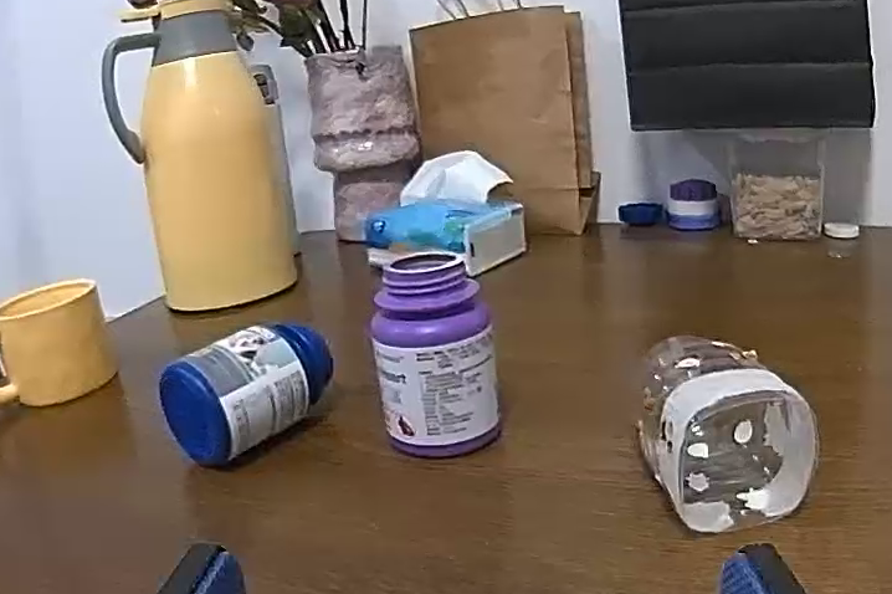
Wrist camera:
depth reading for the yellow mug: 51.4 cm
